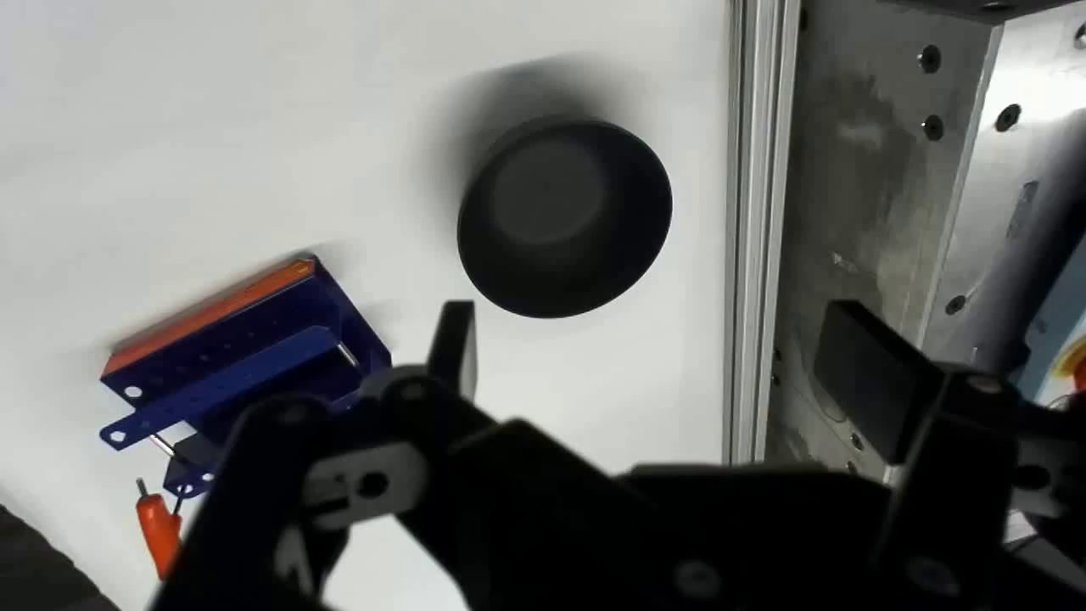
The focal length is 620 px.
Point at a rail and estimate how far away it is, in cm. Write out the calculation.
Location: (757, 254)
Edges: (726, 231), (782, 232)
Size in pixels = √((782 − 726)² + (232 − 231)²) = 56 px
Actual size ≈ 4.7 cm
Depth = focal length × actual size ÷ size in pixels = 620 × 4.7 ÷ 56 = 52.0 cm
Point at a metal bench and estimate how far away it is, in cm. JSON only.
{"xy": [866, 169], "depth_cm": 43.5}
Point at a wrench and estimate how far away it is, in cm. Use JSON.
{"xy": [159, 535], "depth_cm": 43.2}
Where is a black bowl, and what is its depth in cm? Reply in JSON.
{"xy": [564, 219], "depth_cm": 51.0}
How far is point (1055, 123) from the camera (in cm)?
36.3
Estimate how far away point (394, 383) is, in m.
0.12
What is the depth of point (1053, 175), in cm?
38.5
